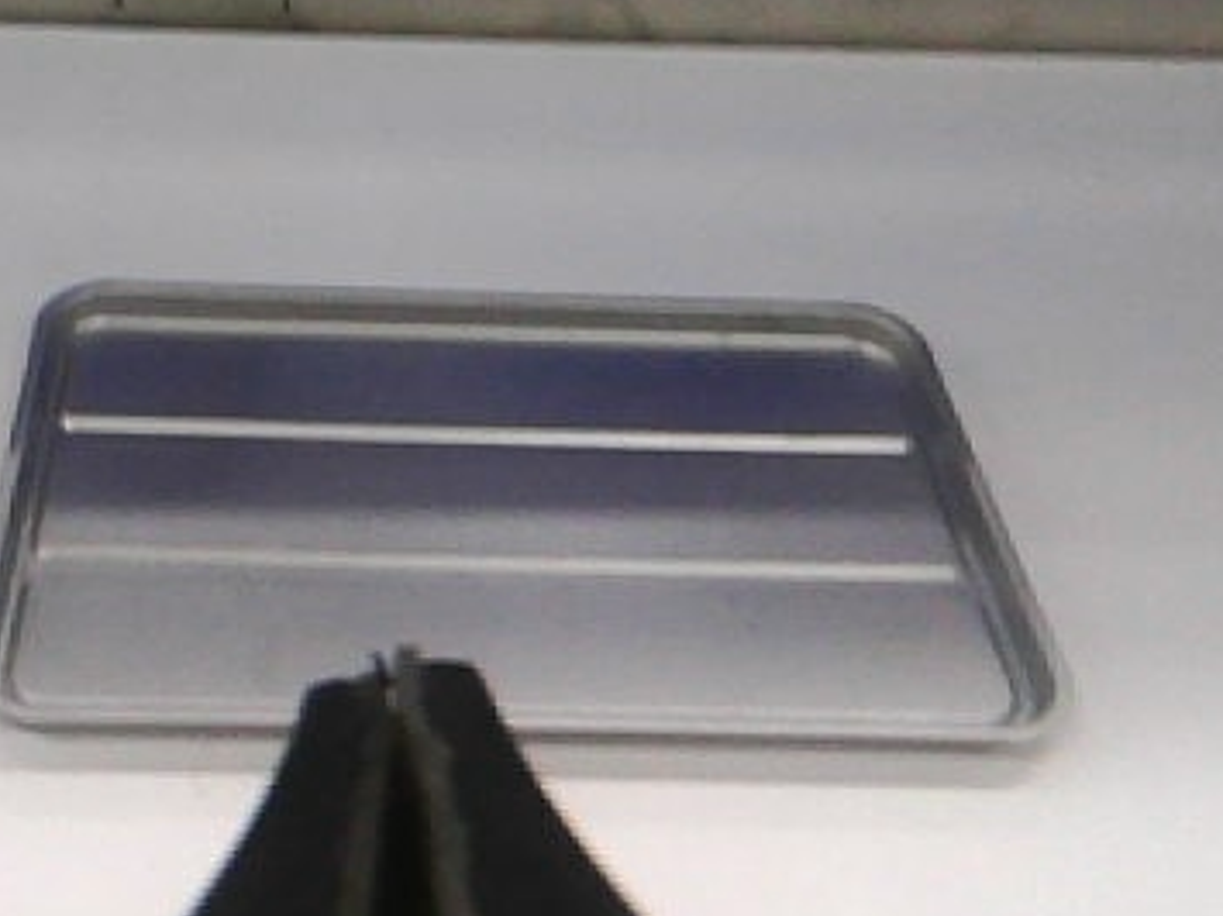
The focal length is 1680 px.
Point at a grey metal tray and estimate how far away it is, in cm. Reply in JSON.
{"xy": [687, 521], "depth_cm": 39.9}
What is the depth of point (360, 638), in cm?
36.5
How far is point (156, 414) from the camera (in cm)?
41.9
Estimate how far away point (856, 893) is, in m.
0.33
